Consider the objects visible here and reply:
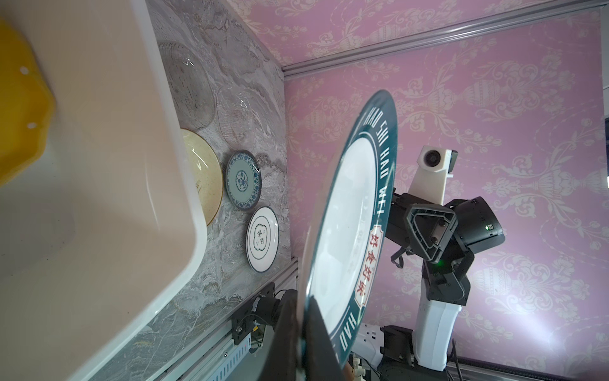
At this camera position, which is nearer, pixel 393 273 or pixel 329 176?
pixel 329 176

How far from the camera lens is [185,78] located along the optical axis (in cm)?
42.3

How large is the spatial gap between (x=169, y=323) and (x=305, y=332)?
0.412 meters

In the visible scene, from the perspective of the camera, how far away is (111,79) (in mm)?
193

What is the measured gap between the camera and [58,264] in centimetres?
24.6

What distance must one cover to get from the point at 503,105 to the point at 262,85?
766 millimetres

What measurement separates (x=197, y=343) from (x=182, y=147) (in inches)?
15.68

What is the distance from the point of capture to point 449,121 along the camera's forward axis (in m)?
0.720

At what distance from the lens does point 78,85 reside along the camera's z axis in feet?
0.679

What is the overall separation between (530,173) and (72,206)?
1.051 metres

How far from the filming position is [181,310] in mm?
391

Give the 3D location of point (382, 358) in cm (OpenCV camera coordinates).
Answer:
(17.2, 34.3, 45.8)

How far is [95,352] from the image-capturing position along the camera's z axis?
13.6 centimetres

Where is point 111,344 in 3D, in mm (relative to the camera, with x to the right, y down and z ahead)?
(-127, 98, 142)

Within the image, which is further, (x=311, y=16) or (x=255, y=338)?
(x=311, y=16)

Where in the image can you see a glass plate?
(187, 86)

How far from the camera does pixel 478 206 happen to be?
31.8 centimetres
